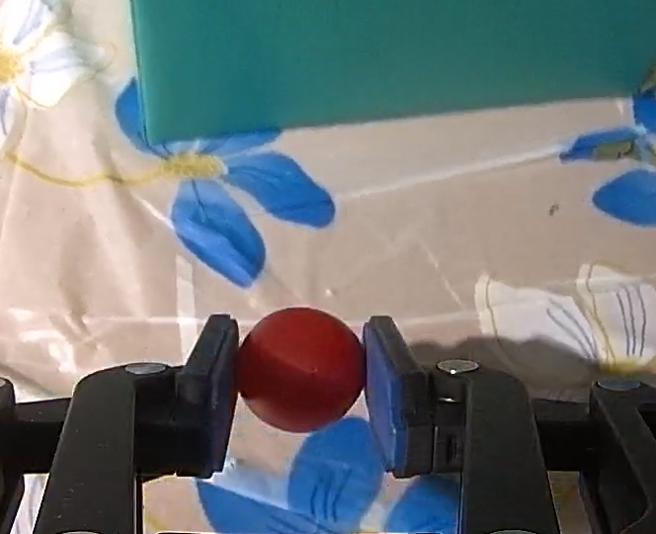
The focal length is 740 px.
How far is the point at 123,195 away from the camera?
26.1 centimetres

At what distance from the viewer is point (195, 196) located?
26.5cm

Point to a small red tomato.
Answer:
[299,382]

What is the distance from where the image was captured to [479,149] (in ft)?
0.965

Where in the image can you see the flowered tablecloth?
[393,217]

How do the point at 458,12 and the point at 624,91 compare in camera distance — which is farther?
the point at 624,91

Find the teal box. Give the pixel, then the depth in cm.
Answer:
(433,9), 25.0 cm

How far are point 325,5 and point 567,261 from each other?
0.129 metres

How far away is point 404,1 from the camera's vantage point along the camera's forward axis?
24.3 cm

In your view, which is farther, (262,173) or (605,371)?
(262,173)

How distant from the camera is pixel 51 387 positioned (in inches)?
8.62

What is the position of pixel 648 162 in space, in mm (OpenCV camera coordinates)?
(141, -42, 300)

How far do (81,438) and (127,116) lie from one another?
0.726 ft

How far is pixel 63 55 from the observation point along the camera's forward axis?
28.9cm

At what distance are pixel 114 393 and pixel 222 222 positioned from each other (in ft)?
0.558

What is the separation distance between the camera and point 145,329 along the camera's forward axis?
0.234 meters

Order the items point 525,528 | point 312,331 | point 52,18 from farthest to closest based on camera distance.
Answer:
point 52,18
point 312,331
point 525,528

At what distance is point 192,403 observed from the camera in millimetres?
103

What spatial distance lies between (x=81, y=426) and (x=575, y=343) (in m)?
0.200

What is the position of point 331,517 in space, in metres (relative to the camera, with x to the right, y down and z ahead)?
(0.002, 0.074, 0.208)
